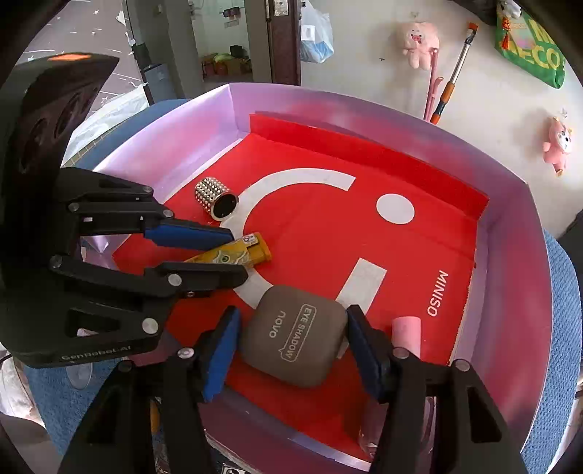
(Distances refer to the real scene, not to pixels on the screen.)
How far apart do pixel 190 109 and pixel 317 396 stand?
0.261 metres

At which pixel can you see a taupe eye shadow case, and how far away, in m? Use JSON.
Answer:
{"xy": [295, 339], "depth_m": 0.102}

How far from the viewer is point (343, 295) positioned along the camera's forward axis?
5.18 inches

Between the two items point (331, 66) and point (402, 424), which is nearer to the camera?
point (402, 424)

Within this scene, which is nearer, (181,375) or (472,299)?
(181,375)

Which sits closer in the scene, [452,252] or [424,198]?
[452,252]

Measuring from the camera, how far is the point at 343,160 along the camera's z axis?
19.3cm

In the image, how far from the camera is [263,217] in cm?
16.8

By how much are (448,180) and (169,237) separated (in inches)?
8.36

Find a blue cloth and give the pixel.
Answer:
(561, 328)

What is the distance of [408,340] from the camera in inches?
3.86

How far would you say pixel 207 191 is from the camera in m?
0.161

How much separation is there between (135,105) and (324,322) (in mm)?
789

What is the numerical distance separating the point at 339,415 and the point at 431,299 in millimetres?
91

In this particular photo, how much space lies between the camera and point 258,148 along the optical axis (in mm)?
215

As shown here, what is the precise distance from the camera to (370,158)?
17.8 centimetres

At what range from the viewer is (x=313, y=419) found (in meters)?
0.094

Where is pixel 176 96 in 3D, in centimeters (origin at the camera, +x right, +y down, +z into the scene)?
(-116.7, -157.8, 160.6)

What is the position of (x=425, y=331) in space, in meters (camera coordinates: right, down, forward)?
(0.081, 0.048, 0.113)

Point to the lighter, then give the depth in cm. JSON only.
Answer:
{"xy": [251, 252], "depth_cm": 13.9}
